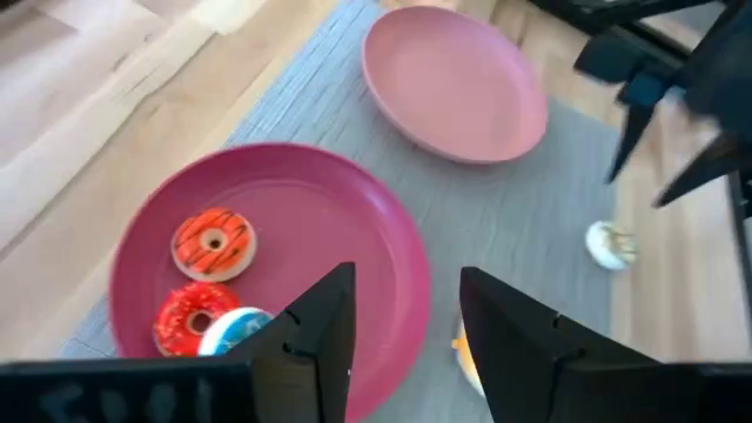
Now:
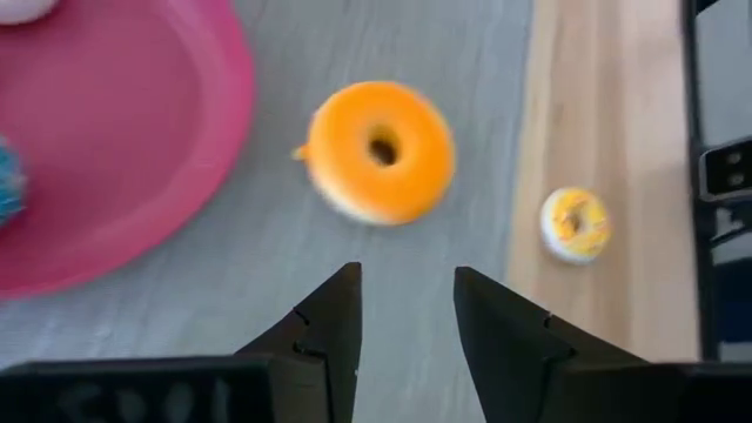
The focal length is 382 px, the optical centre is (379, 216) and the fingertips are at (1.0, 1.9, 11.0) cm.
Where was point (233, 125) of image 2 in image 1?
[414, 319]
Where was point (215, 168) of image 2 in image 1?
[392, 348]
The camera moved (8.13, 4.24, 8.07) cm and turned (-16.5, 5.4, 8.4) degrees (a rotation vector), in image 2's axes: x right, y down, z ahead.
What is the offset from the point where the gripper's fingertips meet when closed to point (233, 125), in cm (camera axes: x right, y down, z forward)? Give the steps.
Match in image 1: (414, 319)
Lens distortion: small
Corrected for the turn = (414, 319) rotated by (16.5, -5.4, -8.4) degrees = (383, 203)
Shift in x = 383 - 233 = 150 px
Pixels from centre = 383 - 379 = 4 px
Depth = (focal length * move right - pixels from centre * move ahead) / shift = (382 * 8.13 - 4 * 8.07) / 150 = (3105.66 - 32.28) / 150 = 3073.38 / 150 = 20.5 cm
Right of the camera = (x - centre x) * depth / focal length = (233 - 379) * 20.5 / 382 = -7.8 cm
Down from the camera = (y - centre y) * depth / focal length = (125 - 216) * 20.5 / 382 = -4.9 cm
From the fingertips = (right, down, depth) - fingertips = (-7.8, -4.9, 20.5) - (1.0, 1.9, 11.0) = (-8.8, -6.8, 9.5) cm
Would the fingertips close on that exact spot? no
